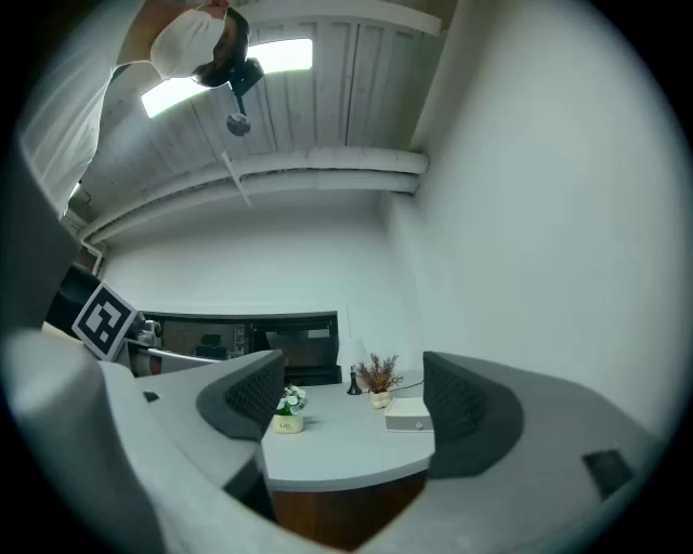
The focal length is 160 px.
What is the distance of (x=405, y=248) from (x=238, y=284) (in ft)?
5.067

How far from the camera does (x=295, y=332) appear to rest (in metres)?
1.548

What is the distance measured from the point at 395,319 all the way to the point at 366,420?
914 mm

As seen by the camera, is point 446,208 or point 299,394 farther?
point 446,208

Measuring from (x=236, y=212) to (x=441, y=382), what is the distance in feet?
7.500

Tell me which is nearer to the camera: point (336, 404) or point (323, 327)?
point (336, 404)

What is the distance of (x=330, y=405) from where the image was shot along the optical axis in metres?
0.726

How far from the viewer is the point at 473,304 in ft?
2.749

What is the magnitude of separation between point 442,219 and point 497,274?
0.577 meters

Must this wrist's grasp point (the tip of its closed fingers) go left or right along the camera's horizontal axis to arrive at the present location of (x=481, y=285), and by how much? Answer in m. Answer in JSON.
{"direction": "right", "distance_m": 0.762}

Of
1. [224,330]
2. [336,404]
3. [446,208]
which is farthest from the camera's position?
[224,330]

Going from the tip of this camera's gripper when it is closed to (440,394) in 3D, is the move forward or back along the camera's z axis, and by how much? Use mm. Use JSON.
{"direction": "back", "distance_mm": 45}

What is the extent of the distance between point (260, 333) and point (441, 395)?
182.0cm

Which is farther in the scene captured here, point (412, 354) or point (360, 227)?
point (360, 227)

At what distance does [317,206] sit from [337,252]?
65.8 cm

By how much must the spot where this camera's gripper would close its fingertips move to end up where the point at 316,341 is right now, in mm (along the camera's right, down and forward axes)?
(-312, 622, 1420)

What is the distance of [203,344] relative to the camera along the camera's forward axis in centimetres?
137.4

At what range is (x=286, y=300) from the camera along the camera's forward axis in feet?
4.502

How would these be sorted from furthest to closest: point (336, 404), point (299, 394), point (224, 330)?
point (224, 330) > point (336, 404) > point (299, 394)

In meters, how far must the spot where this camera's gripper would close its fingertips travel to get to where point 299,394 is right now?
0.609

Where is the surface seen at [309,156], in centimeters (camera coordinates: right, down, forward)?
(-28.8, -84.6, 101.7)

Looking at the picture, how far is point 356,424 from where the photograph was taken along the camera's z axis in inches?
20.06

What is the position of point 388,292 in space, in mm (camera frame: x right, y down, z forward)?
(355, 177, 1449)

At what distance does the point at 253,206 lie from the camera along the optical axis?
5.440 feet

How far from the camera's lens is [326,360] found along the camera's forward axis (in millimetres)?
1471

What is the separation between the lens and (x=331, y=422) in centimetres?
53.7

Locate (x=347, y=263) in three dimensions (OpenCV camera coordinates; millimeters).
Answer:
(-19, -93, 1543)
